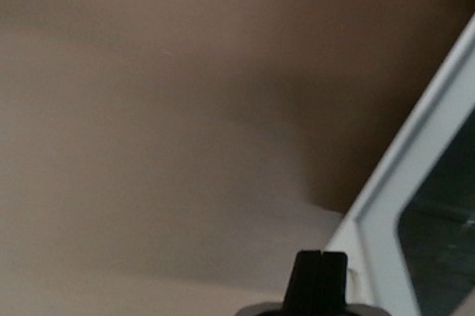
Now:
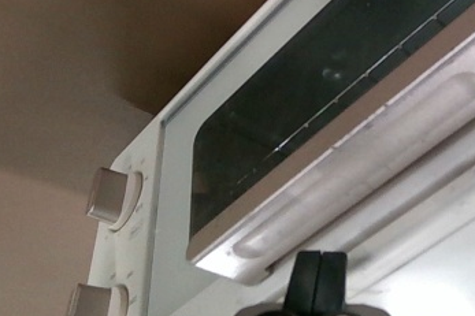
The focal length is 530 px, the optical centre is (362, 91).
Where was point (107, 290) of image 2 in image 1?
out of view
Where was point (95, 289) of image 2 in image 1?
out of view
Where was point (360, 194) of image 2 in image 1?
out of view
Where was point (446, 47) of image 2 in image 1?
out of view
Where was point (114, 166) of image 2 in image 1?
hidden
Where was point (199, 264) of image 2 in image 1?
out of view
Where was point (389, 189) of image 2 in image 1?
out of view
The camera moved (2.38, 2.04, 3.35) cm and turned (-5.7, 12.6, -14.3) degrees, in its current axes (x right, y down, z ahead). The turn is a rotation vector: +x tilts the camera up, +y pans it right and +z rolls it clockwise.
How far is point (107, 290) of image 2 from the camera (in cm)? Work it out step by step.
In image 1: out of view, so can't triangulate
Depth ≈ 26.5 cm
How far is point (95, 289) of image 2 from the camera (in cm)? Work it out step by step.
In image 1: out of view, so can't triangulate
Depth ≈ 26.4 cm
